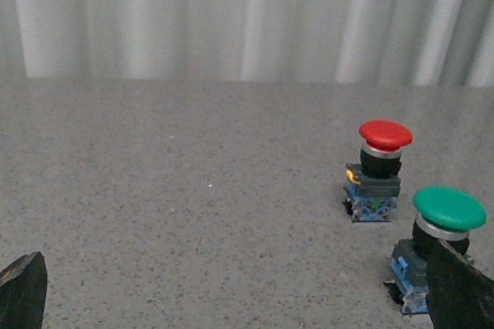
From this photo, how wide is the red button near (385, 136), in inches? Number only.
1.4

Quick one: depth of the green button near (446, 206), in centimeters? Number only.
26.2

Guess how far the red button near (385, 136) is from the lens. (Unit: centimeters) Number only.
33.8

